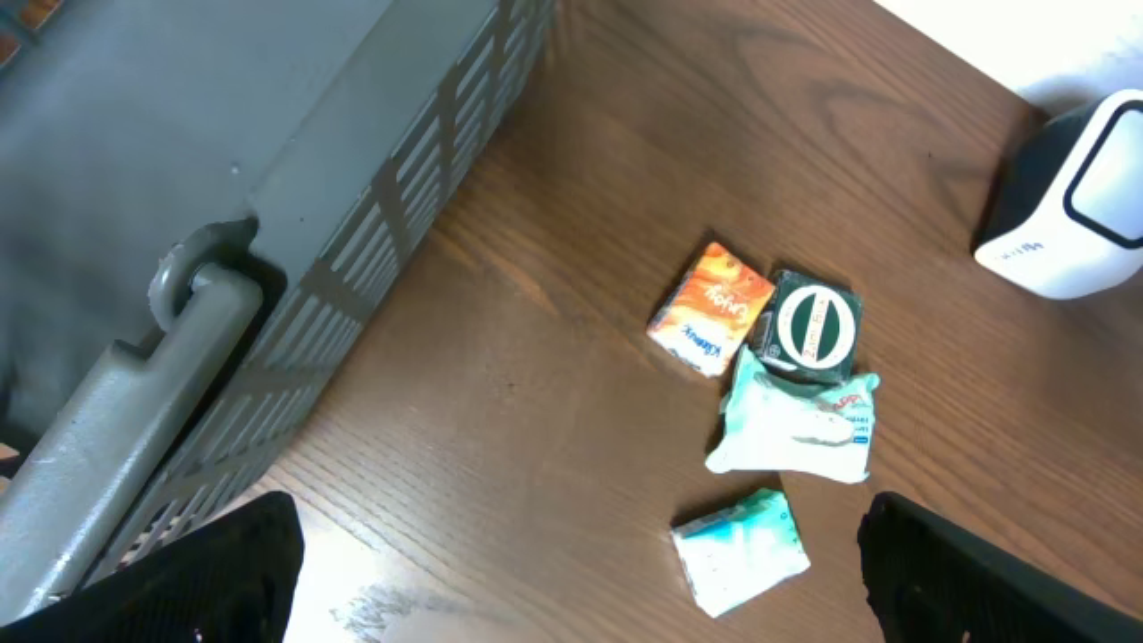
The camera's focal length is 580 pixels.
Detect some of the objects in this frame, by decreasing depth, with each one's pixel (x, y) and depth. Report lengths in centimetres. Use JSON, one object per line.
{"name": "white black electronic device", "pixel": [1065, 222], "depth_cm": 38.8}
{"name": "dark green square packet", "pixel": [808, 331], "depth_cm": 38.6}
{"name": "orange snack packet", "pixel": [715, 306], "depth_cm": 37.0}
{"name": "teal white snack packet", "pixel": [772, 424], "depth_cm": 36.3}
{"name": "teal white snack packet", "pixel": [733, 556], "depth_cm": 35.1}
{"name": "gray plastic crate", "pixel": [206, 206], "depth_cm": 34.0}

